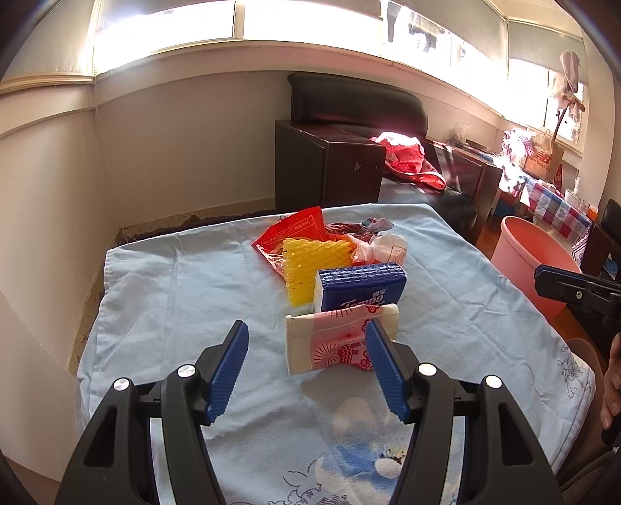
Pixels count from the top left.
Depth reading at the surface at (242, 337)? 107 mm
Depth reading at the surface at (453, 349)? 188 mm
Depth reading at the surface at (409, 114)? 1047 mm
